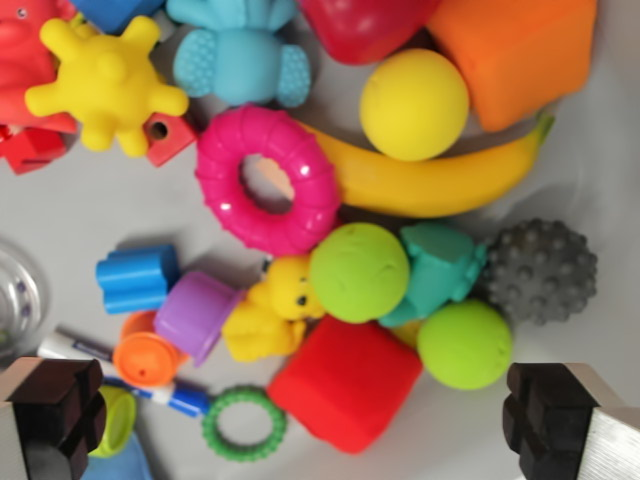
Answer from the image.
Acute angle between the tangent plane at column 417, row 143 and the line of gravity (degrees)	57
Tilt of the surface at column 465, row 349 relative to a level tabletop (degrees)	22
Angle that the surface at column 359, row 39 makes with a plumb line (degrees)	49
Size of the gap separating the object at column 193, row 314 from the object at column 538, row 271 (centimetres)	15.4
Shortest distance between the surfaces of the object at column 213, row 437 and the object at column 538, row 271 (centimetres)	17.3
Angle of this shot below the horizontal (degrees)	73
